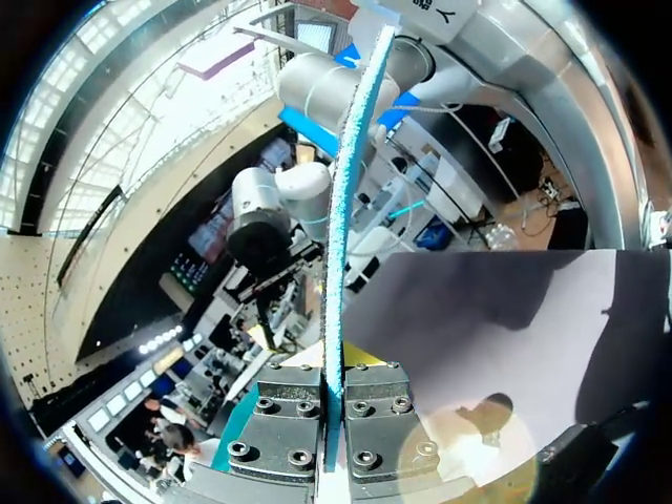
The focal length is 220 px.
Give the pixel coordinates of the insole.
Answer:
(336, 210)

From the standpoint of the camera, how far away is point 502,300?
0.30 metres

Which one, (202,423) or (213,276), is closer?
(202,423)

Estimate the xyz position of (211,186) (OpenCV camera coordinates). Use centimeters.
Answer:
(-317.7, -184.0, 493.6)

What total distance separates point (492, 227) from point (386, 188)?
3.966ft

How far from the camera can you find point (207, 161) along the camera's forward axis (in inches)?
172.99

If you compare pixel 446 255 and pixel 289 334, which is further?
pixel 289 334

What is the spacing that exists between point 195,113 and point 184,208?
2.40m

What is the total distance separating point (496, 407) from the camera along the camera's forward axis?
178mm

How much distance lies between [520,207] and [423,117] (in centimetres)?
110.5

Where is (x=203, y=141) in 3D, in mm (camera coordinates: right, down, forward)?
(-3123, -2770, 4103)

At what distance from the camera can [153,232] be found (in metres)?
4.30

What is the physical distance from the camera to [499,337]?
26.0 centimetres

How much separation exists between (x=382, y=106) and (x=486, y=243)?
67.10 inches

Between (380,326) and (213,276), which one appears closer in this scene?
(380,326)

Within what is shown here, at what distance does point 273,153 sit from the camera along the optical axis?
5562 mm

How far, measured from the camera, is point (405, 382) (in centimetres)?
7.2

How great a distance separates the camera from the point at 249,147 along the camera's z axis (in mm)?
5155
